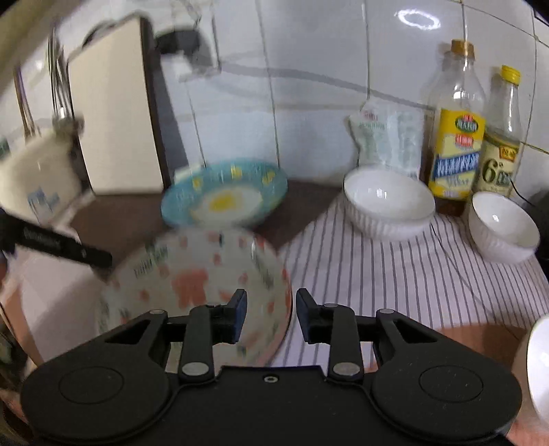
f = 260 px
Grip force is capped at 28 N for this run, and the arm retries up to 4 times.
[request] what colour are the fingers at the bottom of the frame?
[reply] They're black.
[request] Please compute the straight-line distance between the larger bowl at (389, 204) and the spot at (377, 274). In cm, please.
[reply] Roughly 10.9 cm
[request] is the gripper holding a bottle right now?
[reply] No, there's no bottle in the gripper.
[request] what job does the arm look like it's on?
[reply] Probably handling bowls on a table
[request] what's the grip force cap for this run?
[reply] 28 N
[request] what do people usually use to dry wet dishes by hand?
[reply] A dish towel
